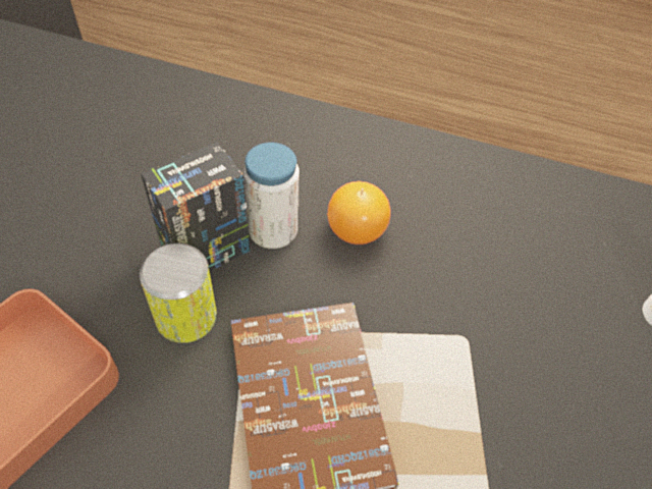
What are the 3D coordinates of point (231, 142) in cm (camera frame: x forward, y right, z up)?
(96.0, -14.5, 15.7)

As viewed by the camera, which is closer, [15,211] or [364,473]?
[364,473]

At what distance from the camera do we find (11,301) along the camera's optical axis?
0.74 m

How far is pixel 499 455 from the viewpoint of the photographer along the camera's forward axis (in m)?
0.70

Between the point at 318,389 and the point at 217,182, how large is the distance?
0.26 metres

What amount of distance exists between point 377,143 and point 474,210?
7.33 inches

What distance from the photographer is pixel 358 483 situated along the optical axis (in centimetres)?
65.5

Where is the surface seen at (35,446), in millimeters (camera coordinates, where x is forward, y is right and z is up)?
(651, -303, -210)

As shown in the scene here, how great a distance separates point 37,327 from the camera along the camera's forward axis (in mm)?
757

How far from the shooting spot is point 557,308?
813mm

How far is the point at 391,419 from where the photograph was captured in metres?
0.71

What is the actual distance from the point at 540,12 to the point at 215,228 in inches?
93.85

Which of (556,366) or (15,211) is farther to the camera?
(15,211)

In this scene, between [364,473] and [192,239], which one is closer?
[364,473]

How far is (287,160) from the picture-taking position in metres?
0.75

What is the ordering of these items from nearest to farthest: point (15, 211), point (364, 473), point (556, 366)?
point (364, 473) < point (556, 366) < point (15, 211)

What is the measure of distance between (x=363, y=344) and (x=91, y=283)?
35.6 centimetres

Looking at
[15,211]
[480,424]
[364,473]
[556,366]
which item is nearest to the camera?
[364,473]

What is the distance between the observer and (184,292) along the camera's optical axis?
0.67m

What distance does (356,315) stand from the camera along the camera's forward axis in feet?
2.54

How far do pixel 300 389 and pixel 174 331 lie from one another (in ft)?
0.53

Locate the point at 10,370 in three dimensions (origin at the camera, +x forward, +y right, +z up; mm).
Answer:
(724, -365, -146)

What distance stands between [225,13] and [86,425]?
2.19m
